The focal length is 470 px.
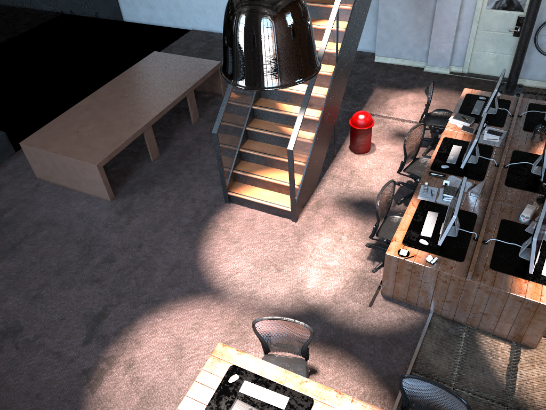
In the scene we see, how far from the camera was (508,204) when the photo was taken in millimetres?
5774

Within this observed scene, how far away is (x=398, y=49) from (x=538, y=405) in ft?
25.1

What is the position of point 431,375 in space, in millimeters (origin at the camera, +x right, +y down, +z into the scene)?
(1669, 1793, 4993)

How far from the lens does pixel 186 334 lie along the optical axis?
557 cm

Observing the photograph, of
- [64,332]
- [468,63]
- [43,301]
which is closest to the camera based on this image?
[64,332]

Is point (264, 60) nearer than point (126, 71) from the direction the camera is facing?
Yes

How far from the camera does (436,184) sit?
6139 millimetres

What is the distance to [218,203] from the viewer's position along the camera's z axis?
23.9 ft

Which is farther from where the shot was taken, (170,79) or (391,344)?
(170,79)

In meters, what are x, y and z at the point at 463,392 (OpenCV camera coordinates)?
(1.95, 1.92, 4.84)

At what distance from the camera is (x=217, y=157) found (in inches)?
264

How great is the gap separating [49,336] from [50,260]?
1324mm

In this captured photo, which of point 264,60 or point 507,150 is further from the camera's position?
point 507,150

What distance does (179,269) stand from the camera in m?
6.34

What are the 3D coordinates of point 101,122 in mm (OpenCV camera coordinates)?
(-2888, -1383, 7941)

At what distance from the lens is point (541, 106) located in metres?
7.33

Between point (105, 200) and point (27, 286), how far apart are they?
1800mm

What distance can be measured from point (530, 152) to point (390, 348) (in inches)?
135

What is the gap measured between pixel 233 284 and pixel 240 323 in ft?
1.99

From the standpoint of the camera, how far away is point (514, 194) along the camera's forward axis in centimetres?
590

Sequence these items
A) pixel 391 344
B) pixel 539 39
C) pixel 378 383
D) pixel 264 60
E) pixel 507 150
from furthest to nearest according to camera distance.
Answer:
pixel 539 39 > pixel 507 150 > pixel 391 344 > pixel 378 383 > pixel 264 60

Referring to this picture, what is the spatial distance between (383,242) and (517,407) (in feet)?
7.20

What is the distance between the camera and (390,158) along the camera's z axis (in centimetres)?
783
